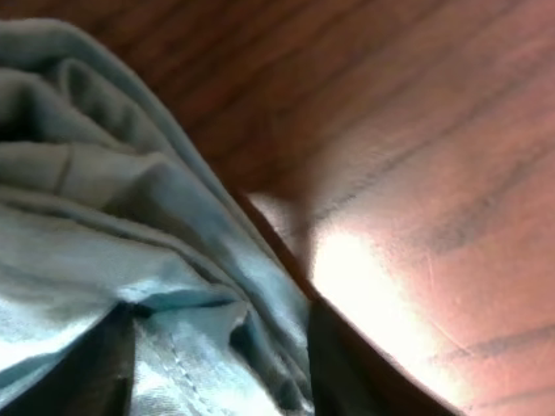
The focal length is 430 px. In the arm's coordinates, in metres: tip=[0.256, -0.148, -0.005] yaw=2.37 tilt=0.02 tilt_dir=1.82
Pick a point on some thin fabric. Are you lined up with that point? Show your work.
Thin fabric: pixel (25, 223)
Spot straight below the gripper: (217, 334)
Gap right in the picture ≈ -0.034 m
Gap up in the picture ≈ 0.032 m
Picture right, in the arm's axes = (cos(yaw), sin(yaw)) = (cos(2.37), sin(2.37)) = (-0.717, 0.697)
Picture up, in the arm's axes = (-sin(yaw), cos(yaw)) = (-0.697, -0.717)
Move = gap right × picture right + gap up × picture up = -0.034 × (-0.717, 0.697) + 0.032 × (-0.697, -0.717) = (0.002, -0.047) m
Target = tip + move = (0.256, -0.148) + (0.002, -0.047) = (0.258, -0.195) m
Length of the move = √(0.002² + (-0.047)²) = 0.047 m
Lined up (within 0.02 m)? 0.047 ≥ 0.02, so no
